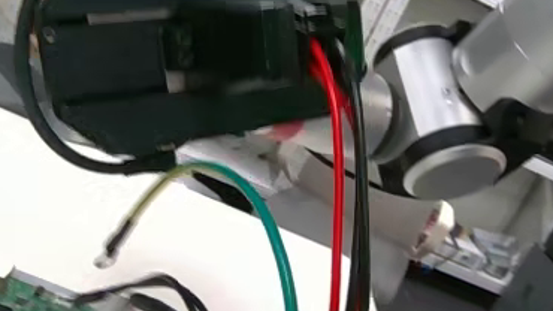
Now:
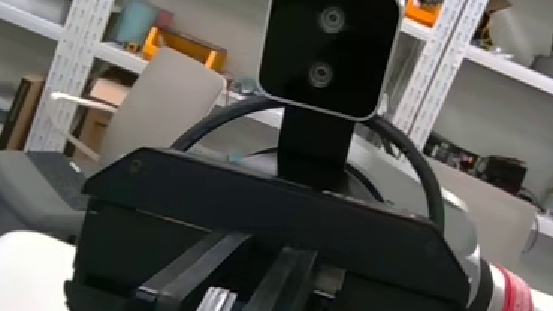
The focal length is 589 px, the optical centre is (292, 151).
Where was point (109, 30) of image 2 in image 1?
out of view
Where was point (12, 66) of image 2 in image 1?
out of view
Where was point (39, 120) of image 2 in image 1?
out of view
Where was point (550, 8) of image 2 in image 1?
out of view
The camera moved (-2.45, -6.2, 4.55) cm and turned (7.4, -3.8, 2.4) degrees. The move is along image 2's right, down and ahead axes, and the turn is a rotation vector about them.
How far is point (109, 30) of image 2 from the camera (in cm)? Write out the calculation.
Same point in image 1: out of view, so can't triangulate
Estimated depth ≈ 254.3 cm
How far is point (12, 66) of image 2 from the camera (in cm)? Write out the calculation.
Same point in image 1: out of view, so can't triangulate
Estimated depth ≈ 273.0 cm
